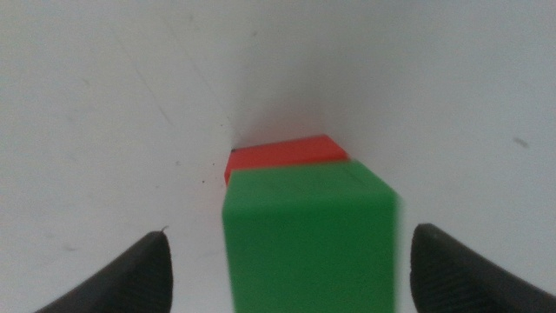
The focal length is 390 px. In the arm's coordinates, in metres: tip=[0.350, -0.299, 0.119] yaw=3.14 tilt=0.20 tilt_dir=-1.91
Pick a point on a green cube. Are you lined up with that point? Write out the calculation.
Green cube: pixel (309, 214)
Spot straight below the gripper: (293, 247)
Offset right in the image ≈ 0.005 m
Offset up in the image ≈ 0.011 m
Image right, in the arm's axes = (cos(yaw), sin(yaw)) = (cos(3.14), sin(3.14)) = (-1.000, 0.002)
Image up, in the arm's axes = (-sin(yaw), cos(yaw)) = (-0.002, -1.000)
Move = offset right · image right + offset up · image up = 0.005 · (-1.000, 0.002) + 0.011 · (-0.002, -1.000) = (-0.005, -0.011) m
New position = tip + move = (0.350, -0.299) + (-0.005, -0.011) = (0.345, -0.310) m
Distance to move = √((-0.005)² + (-0.011)²) = 0.012 m
Lined up (within 0.02 m)? 0.012 < 0.02, so yes
